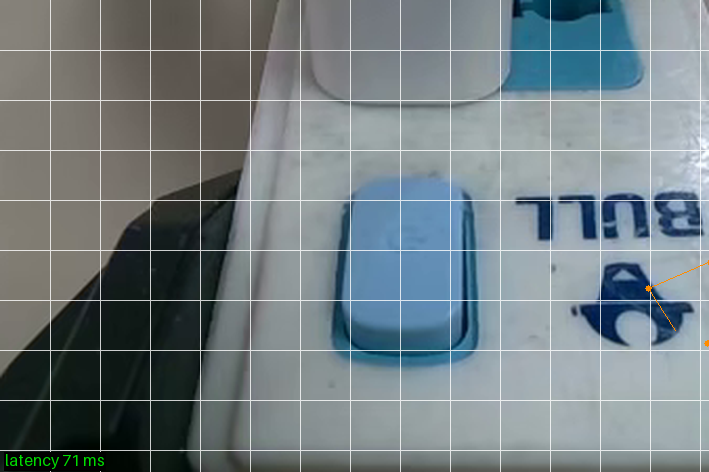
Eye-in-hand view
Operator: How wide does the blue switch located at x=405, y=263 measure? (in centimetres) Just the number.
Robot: 1.2
